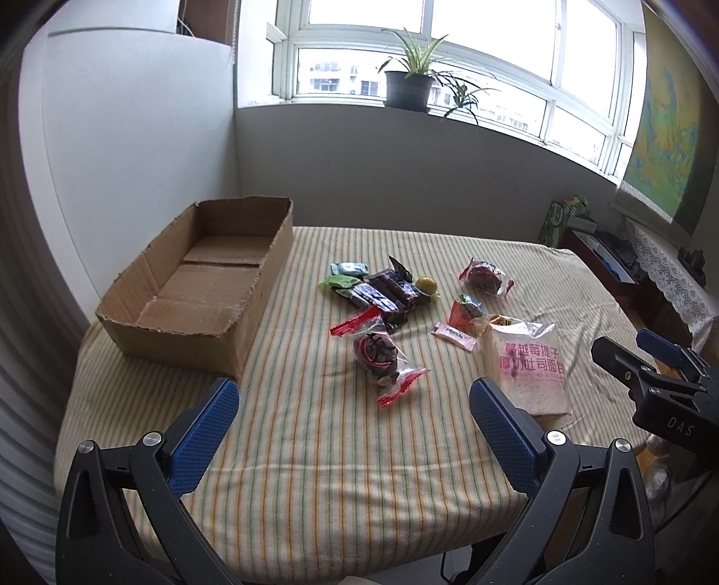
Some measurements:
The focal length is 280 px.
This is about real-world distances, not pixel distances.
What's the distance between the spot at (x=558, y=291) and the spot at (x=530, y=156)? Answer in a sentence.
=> The actual distance between the spot at (x=558, y=291) and the spot at (x=530, y=156) is close to 62.1 centimeters.
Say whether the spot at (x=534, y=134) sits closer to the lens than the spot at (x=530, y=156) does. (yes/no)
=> no
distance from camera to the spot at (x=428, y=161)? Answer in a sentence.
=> The distance between the lens and the spot at (x=428, y=161) is 72.1 centimeters.
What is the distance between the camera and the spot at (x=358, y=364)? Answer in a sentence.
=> The camera sees the spot at (x=358, y=364) at a depth of 24.1 centimeters.
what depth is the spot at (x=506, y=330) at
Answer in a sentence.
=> The distance from the camera to the spot at (x=506, y=330) is 23.3 centimeters.
